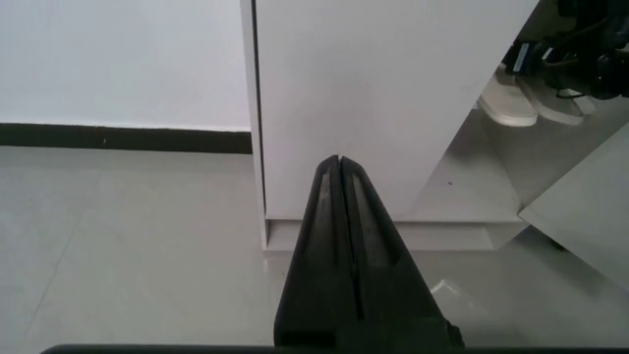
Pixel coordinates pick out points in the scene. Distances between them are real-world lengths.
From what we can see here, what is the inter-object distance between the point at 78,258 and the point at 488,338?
84.4 centimetres

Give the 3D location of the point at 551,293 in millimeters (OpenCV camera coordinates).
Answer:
(536, 253, 703)

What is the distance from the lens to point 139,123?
2.464ft

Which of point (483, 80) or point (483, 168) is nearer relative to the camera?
point (483, 80)

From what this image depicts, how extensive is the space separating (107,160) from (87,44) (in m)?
0.280

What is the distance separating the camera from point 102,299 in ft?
1.965

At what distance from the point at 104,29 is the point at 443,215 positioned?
2.410ft

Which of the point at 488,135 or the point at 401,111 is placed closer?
the point at 401,111

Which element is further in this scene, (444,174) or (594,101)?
(444,174)

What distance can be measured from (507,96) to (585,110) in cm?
13.3

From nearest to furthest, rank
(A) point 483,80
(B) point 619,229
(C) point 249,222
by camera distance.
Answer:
1. (A) point 483,80
2. (B) point 619,229
3. (C) point 249,222

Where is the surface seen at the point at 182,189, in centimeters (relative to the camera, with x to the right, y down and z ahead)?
(-30.6, 2.1, 75.5)

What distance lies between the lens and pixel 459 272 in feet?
2.334

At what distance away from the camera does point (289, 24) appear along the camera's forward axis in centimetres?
30.9

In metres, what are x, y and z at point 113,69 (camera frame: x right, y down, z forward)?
(-0.406, -0.227, 0.651)

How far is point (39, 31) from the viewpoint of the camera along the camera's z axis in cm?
59.3

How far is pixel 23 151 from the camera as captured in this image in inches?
30.45

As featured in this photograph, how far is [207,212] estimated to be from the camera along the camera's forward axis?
2.382 feet

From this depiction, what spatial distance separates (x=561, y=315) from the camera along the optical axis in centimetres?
67.6

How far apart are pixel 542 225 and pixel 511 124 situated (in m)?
0.284

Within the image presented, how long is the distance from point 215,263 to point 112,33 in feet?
1.590

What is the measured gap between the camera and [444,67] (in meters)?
0.352

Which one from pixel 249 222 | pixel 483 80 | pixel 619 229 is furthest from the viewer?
pixel 249 222
